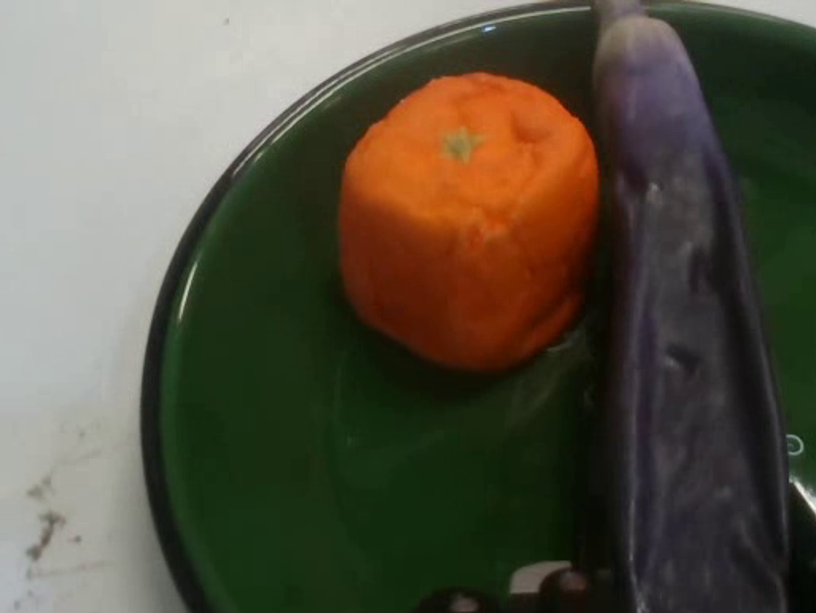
| the orange seen at [466, 214] distance from the green plate seen at [318, 476] | 7 centimetres |
| the orange est. width | 6 centimetres |
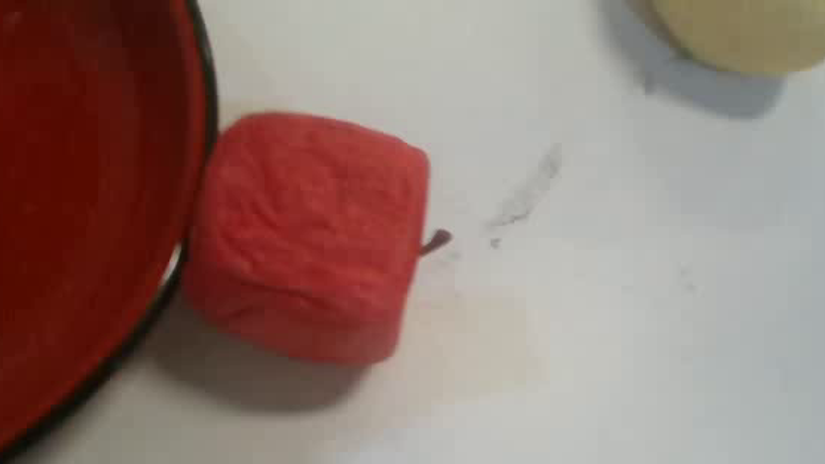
| the red apple est. width | 6 centimetres |
